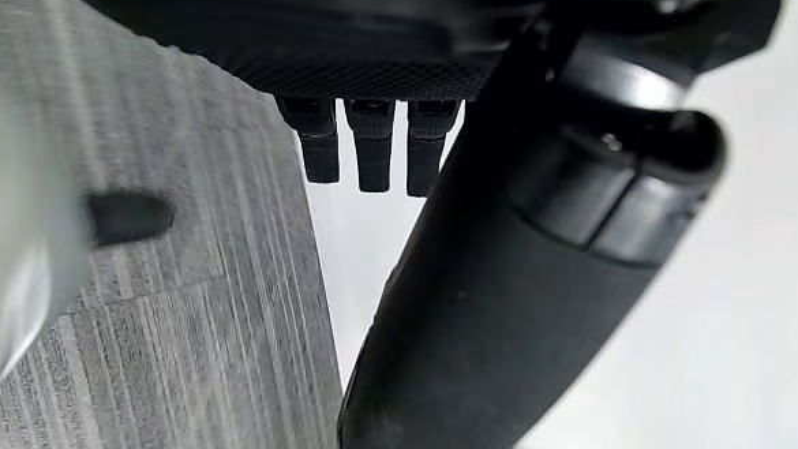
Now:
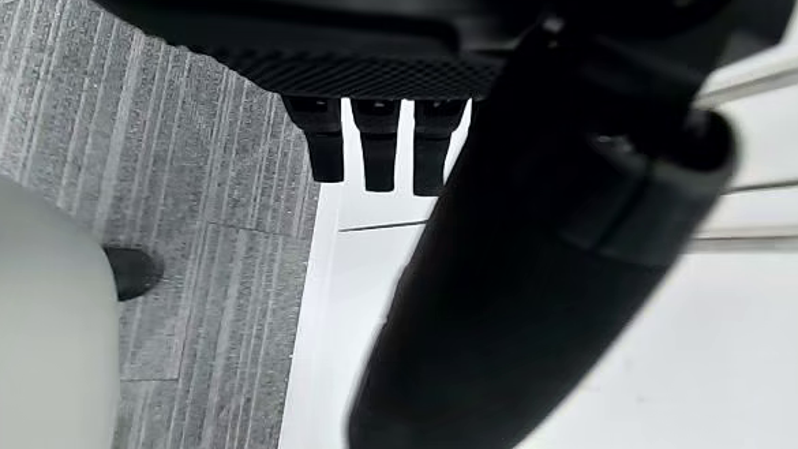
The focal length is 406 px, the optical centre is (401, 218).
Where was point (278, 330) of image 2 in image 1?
[295, 214]
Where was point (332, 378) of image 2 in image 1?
[361, 226]
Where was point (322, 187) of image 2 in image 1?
hidden
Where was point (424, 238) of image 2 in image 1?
on the gripper
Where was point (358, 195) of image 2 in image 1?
hidden
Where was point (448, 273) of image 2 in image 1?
on the gripper
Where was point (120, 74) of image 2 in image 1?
out of view
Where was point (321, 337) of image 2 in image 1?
[338, 202]
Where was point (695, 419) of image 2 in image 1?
hidden
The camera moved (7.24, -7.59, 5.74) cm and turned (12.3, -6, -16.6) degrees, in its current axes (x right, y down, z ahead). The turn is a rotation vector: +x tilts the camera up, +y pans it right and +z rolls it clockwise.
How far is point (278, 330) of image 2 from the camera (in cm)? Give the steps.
Same point in image 1: (295, 214)
Lens distortion: small
Corrected for the turn = (295, 214) rotated by (-12.3, 6, 16.6) degrees = (331, 276)
Disparity in y = 276 - 330 = -54 px
Pixels from centre = 276 - 218 = 58 px
Depth = (focal length * move down - pixels from centre * move ahead) / disparity = (406 * (-7.59) - 58 * 5.74) / (-54) = (-3081.54 - 332.92) / (-54) = -3414.46 / (-54) = 63.2 cm
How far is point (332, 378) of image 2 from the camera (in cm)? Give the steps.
Same point in image 1: (361, 226)
Lens distortion: small
Corrected for the turn = (361, 226) rotated by (-12.3, 6, 16.6) degrees = (389, 308)
Disparity in y = 308 - 378 = -70 px
Pixels from centre = 308 - 218 = 90 px
Depth = (focal length * move down - pixels from centre * move ahead) / disparity = (406 * (-7.59) - 90 * 5.74) / (-70) = (-3081.54 - 516.6) / (-70) = -3598.14 / (-70) = 51.4 cm
